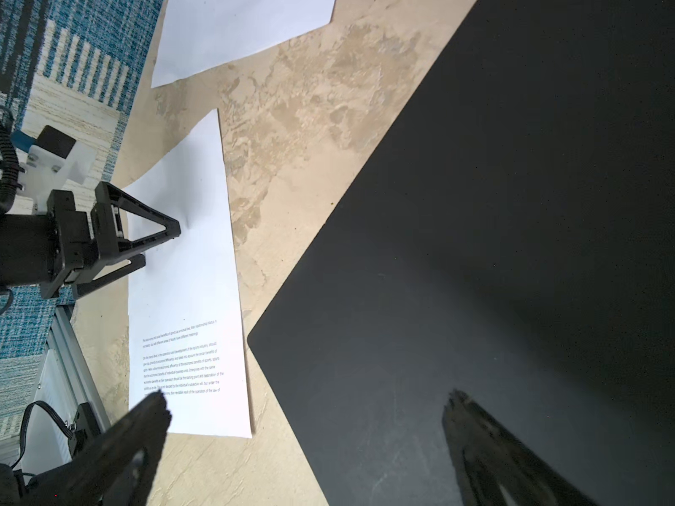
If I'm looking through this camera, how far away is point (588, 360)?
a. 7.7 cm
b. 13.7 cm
b
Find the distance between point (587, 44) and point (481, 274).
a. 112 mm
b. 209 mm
a
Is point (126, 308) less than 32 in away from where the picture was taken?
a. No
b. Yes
b
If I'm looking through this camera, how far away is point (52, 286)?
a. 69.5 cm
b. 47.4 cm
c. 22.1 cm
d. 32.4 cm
c
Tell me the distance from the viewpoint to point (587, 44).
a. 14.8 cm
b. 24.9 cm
a
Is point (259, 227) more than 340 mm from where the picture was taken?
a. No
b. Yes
a
